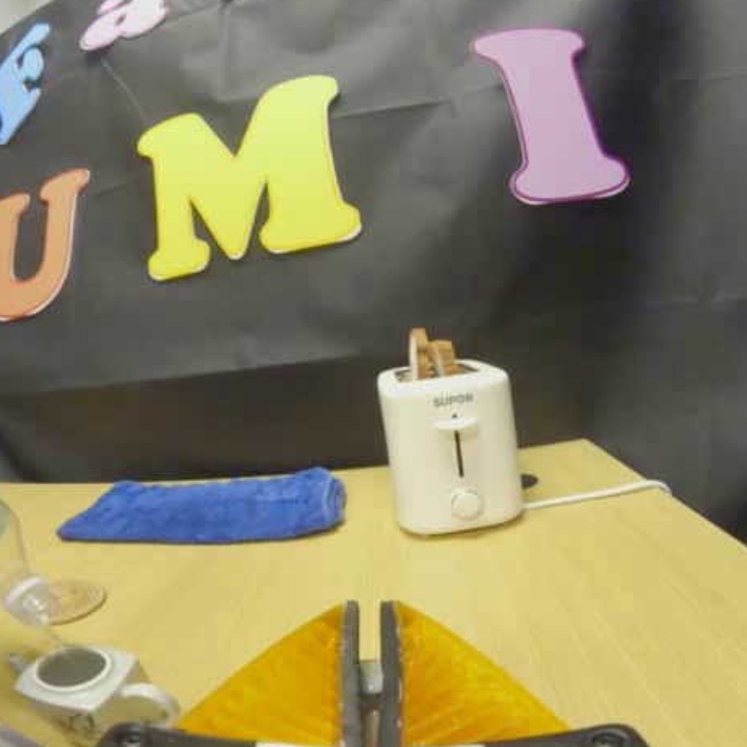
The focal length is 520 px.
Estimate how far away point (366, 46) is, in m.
0.667
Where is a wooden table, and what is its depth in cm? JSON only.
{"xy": [634, 627], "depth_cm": 26.3}
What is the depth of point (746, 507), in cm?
56.4
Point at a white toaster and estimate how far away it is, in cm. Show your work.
Location: (450, 445)
Opposite edges: (388, 456), (515, 437)
Apparent size = √((515 − 388)² + (456 − 437)²) = 128 px
Actual size ≈ 12.0 cm
Distance from the camera = focal length × actual size / apparent size = 520 × 12.0 / 128 = 48.8 cm
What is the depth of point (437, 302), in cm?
68.1
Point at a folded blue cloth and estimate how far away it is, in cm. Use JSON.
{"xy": [203, 505], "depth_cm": 58.0}
